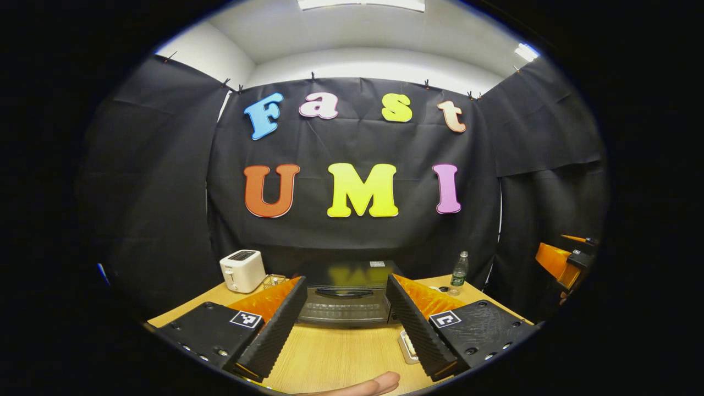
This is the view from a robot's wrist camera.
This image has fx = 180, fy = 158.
Q1. distance between the surface at <307, 215> and the white toaster @ <242, 270>?
A1. about 0.392 m

Q2. need distance the surface at <368, 222> to the surface at <377, 328>
A2. about 0.505 m

Q3. How much further from the camera does the white toaster @ <242, 270> appear to be than the surface at <377, 328>?
A3. about 0.134 m

Q4. How much farther off is the surface at <358, 69> than the surface at <368, 222>?
A4. about 0.124 m

Q5. What's the z-distance of the surface at <308, 86> from the camera?
A5. about 0.851 m

